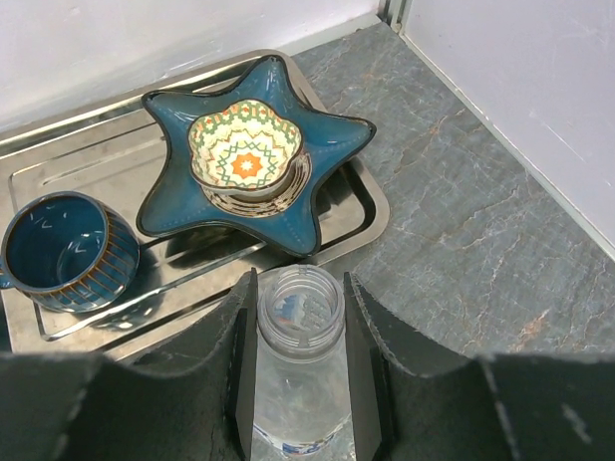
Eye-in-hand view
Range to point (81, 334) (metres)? 0.305m
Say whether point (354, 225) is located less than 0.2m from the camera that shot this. nope
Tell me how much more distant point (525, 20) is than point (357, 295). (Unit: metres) 0.244m
